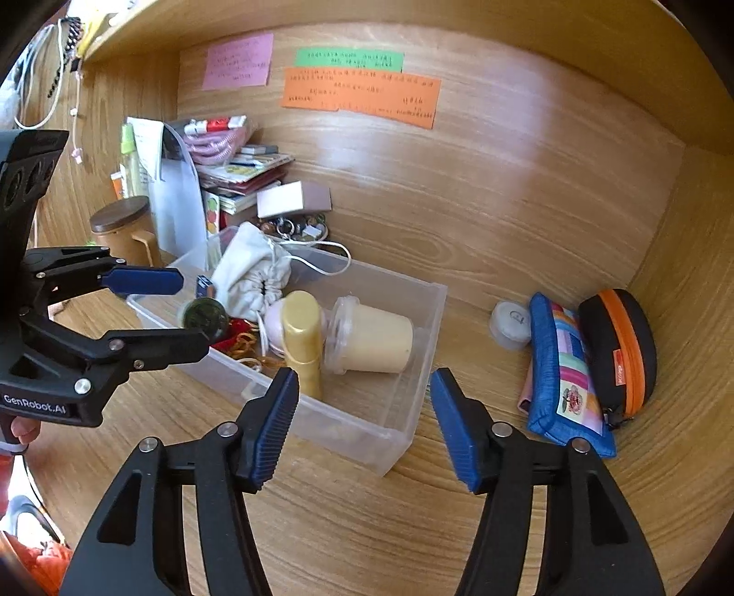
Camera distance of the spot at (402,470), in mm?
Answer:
Approximately 197mm.
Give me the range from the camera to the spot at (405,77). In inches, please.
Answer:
Estimated at 9.5in.
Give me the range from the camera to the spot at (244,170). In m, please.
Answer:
0.291m from the camera.
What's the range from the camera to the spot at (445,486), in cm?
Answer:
18.7cm, roughly.
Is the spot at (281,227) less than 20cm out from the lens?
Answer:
no
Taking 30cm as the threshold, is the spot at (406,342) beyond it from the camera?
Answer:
no
